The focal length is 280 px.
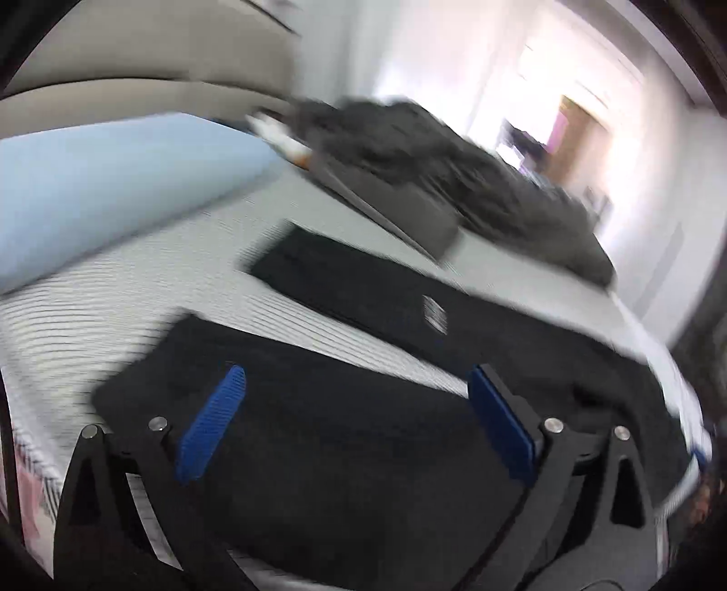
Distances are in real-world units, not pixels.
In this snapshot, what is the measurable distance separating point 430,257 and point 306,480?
1.763 feet

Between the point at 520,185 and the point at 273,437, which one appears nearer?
the point at 273,437

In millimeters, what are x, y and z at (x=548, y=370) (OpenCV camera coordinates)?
(334, 139, 390)

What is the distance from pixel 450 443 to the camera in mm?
217

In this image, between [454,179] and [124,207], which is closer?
[124,207]

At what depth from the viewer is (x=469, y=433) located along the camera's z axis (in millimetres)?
232

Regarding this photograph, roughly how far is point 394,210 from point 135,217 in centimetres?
56.0

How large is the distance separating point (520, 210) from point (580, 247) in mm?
478

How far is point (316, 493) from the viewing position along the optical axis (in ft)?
0.496

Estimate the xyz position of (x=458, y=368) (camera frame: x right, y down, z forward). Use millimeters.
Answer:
(123, 94, 315)

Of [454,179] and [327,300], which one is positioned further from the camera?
[454,179]

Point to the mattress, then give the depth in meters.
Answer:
[136, 291], 0.234 meters

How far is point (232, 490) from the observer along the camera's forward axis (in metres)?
0.132

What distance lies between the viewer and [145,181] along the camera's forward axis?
0.295 meters

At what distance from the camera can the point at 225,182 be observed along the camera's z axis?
0.482 m

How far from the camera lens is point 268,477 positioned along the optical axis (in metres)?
0.150

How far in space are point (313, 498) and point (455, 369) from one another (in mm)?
226

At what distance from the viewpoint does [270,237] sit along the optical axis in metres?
0.431
